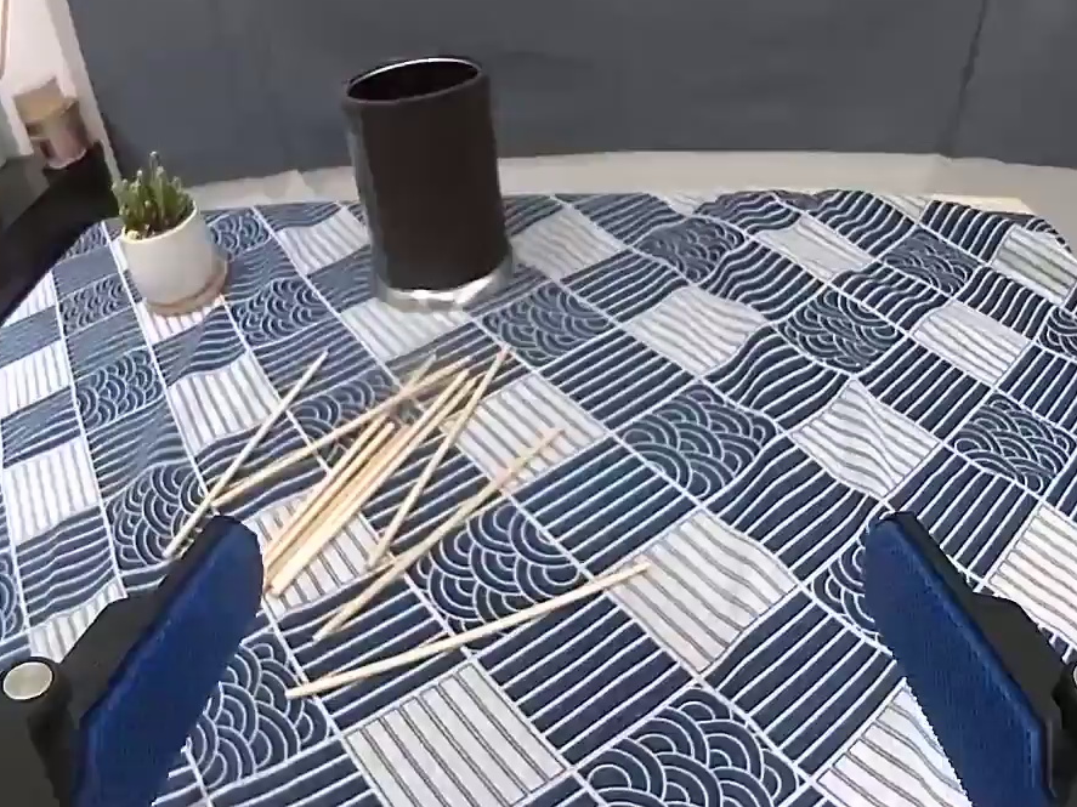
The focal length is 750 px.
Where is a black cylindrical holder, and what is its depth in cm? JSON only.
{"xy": [417, 117], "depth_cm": 46.5}
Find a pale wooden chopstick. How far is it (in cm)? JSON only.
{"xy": [436, 648], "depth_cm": 33.0}
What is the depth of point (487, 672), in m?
0.318
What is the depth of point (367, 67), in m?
0.676
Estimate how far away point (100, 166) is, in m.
0.741
